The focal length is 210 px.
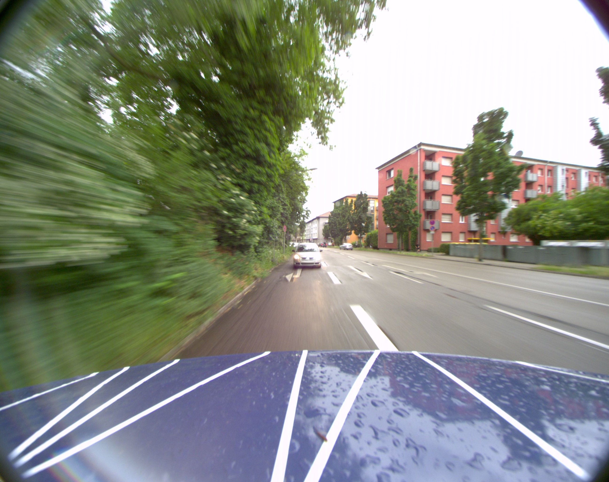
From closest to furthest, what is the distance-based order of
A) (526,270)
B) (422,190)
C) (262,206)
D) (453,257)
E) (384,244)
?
(262,206) < (526,270) < (453,257) < (422,190) < (384,244)

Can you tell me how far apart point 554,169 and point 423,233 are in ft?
95.7

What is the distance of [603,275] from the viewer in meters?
9.63

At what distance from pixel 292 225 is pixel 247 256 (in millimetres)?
28349

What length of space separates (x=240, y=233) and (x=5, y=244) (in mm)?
6903

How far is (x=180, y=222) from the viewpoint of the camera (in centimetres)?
507

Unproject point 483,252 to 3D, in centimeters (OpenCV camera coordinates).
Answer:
(1377, 73, 1654)

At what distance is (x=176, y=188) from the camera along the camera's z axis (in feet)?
17.6

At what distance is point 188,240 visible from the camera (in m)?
4.95

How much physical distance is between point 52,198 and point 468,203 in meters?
20.8

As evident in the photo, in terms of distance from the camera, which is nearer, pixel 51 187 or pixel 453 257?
pixel 51 187

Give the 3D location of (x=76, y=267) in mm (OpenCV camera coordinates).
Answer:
(-2058, 216, 1919)

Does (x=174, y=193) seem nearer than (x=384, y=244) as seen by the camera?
Yes

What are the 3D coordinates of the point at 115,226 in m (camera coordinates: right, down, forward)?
(-2.05, -0.18, 2.30)

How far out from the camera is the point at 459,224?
31.6 m

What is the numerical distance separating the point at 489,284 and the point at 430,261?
12.6m

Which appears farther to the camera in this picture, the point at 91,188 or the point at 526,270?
the point at 526,270

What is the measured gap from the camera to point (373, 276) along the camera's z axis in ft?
35.3

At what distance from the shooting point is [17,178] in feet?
6.02

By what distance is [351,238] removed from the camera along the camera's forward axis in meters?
64.4

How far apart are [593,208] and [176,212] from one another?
30.9 m

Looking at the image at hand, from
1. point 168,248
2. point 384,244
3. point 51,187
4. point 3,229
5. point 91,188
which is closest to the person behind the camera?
point 3,229

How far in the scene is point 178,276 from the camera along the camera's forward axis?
3786 millimetres
